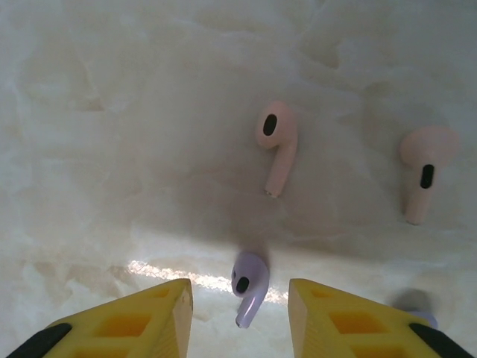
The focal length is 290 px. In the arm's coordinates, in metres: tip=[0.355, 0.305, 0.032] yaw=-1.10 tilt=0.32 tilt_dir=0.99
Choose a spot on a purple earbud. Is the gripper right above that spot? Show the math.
Purple earbud: pixel (250, 286)
Spot straight below the gripper: (243, 281)
Offset right in the image ≈ 0.003 m
Offset up in the image ≈ -0.001 m
Image right, in the arm's axes = (cos(yaw), sin(yaw)) = (cos(-1.10), sin(-1.10)) = (0.454, -0.891)
Image up, in the arm's axes = (-sin(yaw), cos(yaw)) = (0.891, 0.454)
Move = offset right · image right + offset up · image up = 0.003 · (0.454, -0.891) + (-0.001) · (0.891, 0.454) = (0.000, -0.003) m
Target = tip + move = (0.355, 0.305) + (0.000, -0.003) = (0.355, 0.302) m
Distance to move = √(0.000² + (-0.003)²) = 0.003 m
Lined up (within 0.02 m)? 0.003 < 0.02, so yes
